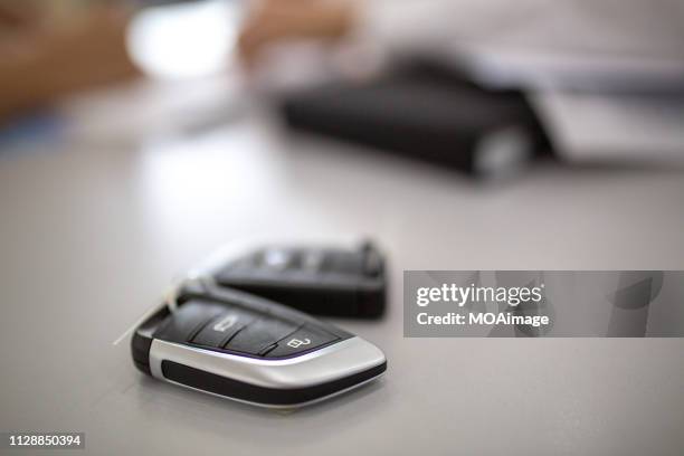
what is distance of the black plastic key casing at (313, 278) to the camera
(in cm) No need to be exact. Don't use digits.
Thirty-four centimetres.
